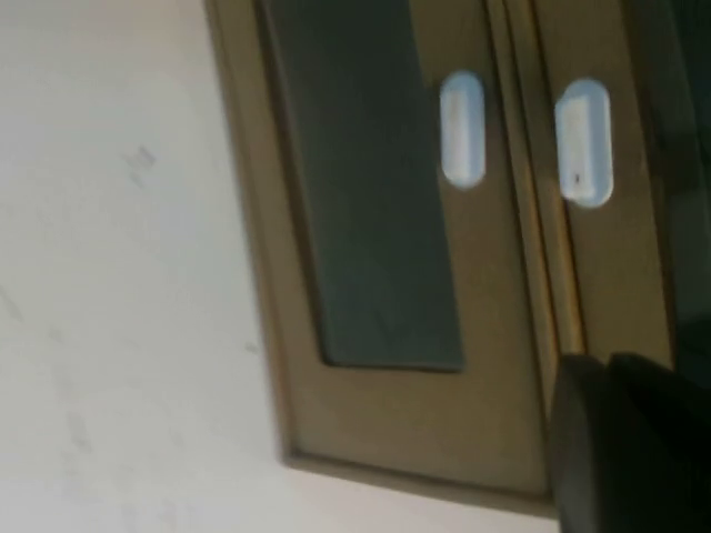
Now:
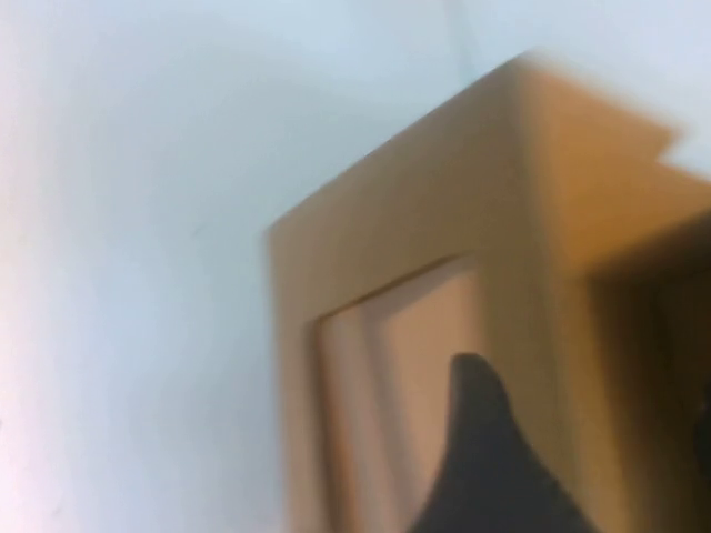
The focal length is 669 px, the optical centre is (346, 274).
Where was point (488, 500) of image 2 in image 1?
on the gripper
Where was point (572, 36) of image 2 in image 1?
out of view
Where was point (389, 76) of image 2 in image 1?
out of view
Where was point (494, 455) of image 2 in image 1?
on the gripper
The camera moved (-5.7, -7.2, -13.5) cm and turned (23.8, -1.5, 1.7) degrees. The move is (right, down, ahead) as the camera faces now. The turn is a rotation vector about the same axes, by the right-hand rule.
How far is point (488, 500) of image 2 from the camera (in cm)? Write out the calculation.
In image 1: it moves with the camera, so can't triangulate
Estimated depth ≈ 7.1 cm
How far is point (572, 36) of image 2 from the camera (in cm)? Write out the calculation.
In image 1: out of view, so can't triangulate
Estimated depth ≈ 61.4 cm
